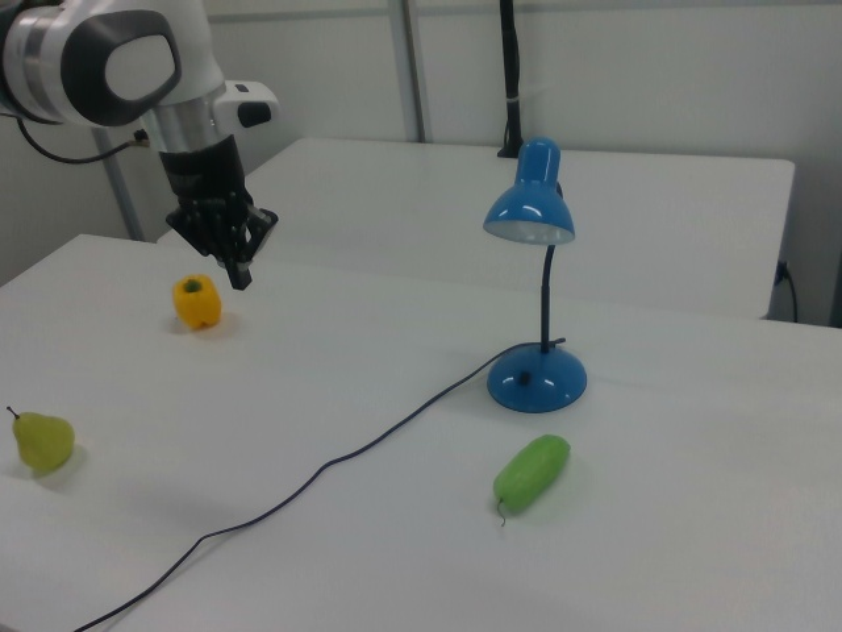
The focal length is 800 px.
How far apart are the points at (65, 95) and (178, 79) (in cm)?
11.1
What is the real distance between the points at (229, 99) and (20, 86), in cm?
17.9
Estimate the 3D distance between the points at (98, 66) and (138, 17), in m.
0.062
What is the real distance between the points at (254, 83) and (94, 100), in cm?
20.1
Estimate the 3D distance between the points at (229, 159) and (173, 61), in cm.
12.7
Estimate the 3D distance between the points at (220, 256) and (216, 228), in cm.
3.5
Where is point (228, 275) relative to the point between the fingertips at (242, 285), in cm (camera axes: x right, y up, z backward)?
-1.2, 1.0, 1.7
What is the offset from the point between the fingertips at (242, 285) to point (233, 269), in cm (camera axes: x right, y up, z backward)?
-0.4, 1.6, 2.7
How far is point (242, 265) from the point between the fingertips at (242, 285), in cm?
3.5
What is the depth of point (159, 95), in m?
0.692
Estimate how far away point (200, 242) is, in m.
0.868
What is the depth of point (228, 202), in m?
0.817
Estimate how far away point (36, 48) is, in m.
0.635
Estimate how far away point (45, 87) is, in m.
0.641
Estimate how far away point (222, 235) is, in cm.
84.0
